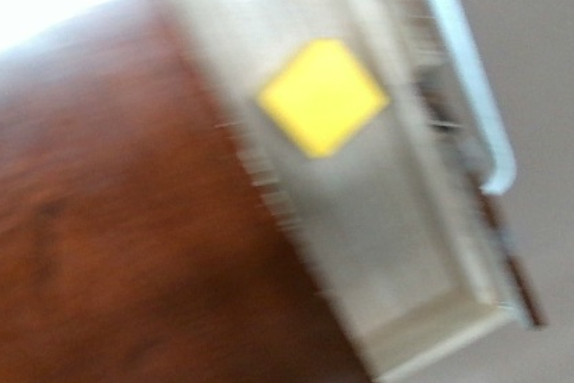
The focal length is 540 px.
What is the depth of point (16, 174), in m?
0.258
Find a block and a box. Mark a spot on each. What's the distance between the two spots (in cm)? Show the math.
Block: pixel (321, 97), depth ≈ 34.7 cm
Box: pixel (55, 248), depth ≈ 27.0 cm
Gap across the image ≈ 17.4 cm
Depth gap = 34.7 - 27.0 = 7.7 cm
Total distance = √(gap across the image² + depth gap²) = √(17.4² + 7.7²) = 19.0 cm
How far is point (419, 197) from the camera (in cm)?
46.2
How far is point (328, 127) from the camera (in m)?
0.355
